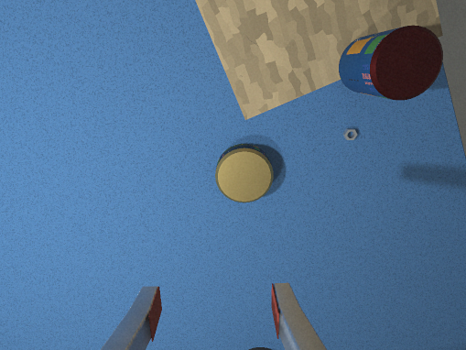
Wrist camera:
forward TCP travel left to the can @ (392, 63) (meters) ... 0.19
